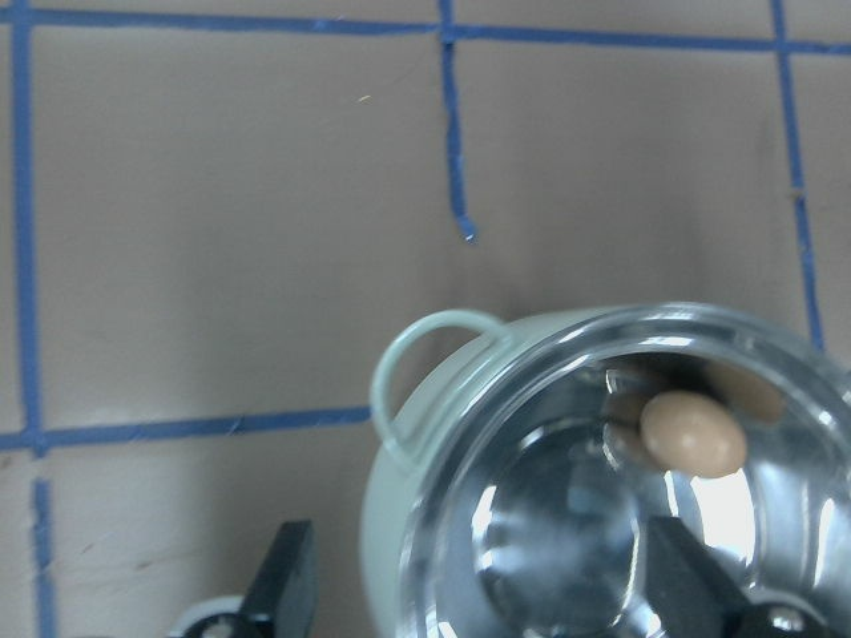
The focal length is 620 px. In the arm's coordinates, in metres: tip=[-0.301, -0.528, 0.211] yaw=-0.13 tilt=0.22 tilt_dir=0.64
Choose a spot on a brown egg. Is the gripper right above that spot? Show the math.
Brown egg: pixel (693, 437)
Where the gripper would land: (422, 468)
Offset right in the picture ≈ 0.144 m
Offset up in the picture ≈ 0.004 m
Picture right, in the arm's axes = (cos(yaw), sin(yaw)) = (cos(-0.13), sin(-0.13)) = (0.992, -0.130)
Picture up, in the arm's axes = (-sin(yaw), cos(yaw)) = (0.130, 0.992)
Move = offset right × picture right + offset up × picture up = 0.144 × (0.992, -0.130) + 0.004 × (0.130, 0.992) = (0.143, -0.015) m
Target = tip + move = (-0.301, -0.528) + (0.143, -0.015) = (-0.158, -0.543) m
Length of the move = √(0.143² + (-0.015)²) = 0.144 m
Lined up (within 0.02 m)? 0.144 ≥ 0.02, so no
